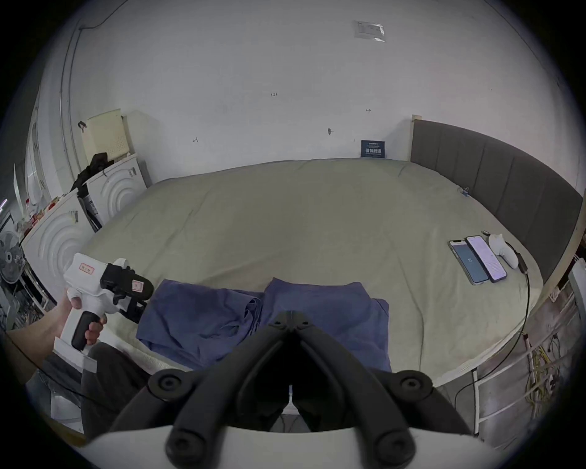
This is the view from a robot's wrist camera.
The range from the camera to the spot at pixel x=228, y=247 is 40.9 cm.
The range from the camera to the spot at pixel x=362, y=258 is 34.3 cm.
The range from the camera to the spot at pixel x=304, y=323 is 9.1 cm.
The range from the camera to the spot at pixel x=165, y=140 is 104.8 cm.
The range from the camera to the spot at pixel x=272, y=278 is 32.4 cm.
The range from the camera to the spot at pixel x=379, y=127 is 96.2 cm.
